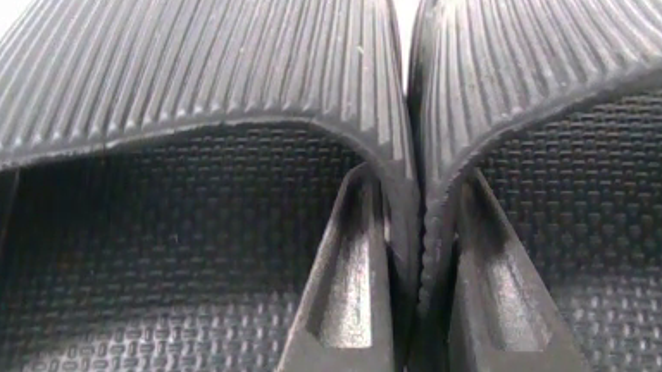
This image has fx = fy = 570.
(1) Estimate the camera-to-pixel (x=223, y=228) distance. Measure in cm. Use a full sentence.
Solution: The range from the camera to pixel (x=223, y=228) is 11.8 cm.
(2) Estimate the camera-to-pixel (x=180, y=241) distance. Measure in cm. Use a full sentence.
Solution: The range from the camera to pixel (x=180, y=241) is 11.6 cm.
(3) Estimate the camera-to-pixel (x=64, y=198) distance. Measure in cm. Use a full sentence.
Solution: The range from the camera to pixel (x=64, y=198) is 11.7 cm.
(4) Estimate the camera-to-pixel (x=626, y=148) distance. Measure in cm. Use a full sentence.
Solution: The range from the camera to pixel (x=626, y=148) is 11.2 cm.
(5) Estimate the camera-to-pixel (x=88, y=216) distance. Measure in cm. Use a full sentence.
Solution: The range from the camera to pixel (x=88, y=216) is 11.7 cm.
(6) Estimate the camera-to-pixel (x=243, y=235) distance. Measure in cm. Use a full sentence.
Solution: The range from the camera to pixel (x=243, y=235) is 11.7 cm.
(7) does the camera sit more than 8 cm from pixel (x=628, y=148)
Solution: yes
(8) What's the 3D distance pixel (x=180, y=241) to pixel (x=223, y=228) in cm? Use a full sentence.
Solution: The estimated distance from pixel (x=223, y=228) to pixel (x=180, y=241) is 0.9 cm.
